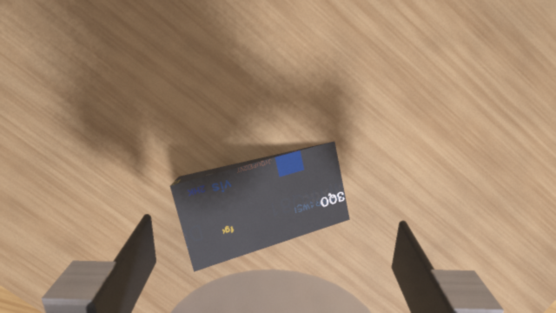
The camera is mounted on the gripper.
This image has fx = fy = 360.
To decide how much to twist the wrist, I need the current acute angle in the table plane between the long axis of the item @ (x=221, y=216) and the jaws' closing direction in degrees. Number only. 14
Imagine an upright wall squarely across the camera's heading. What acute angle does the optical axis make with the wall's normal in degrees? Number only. 80
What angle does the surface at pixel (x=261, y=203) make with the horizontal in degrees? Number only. 14
